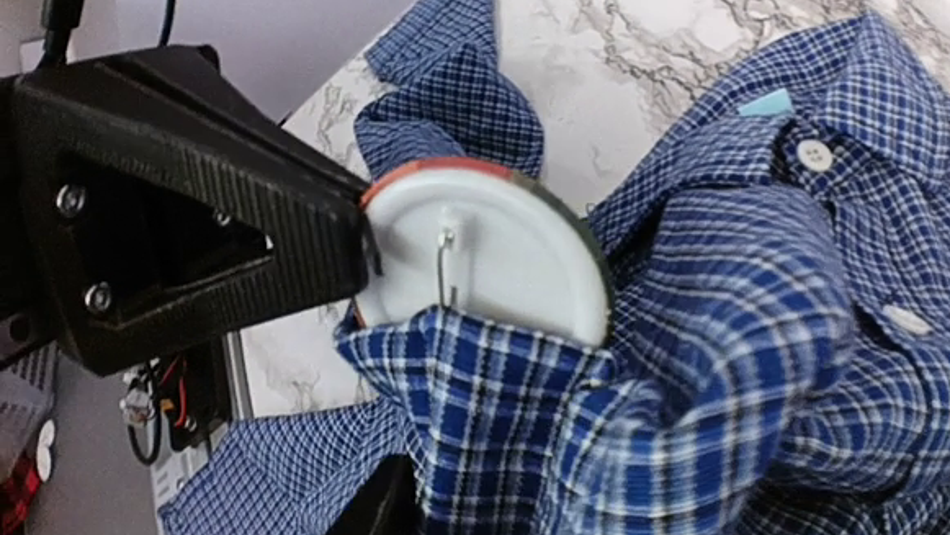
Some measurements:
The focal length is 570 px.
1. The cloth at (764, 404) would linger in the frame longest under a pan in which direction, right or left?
right
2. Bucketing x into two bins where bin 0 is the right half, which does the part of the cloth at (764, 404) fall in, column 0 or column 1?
column 0
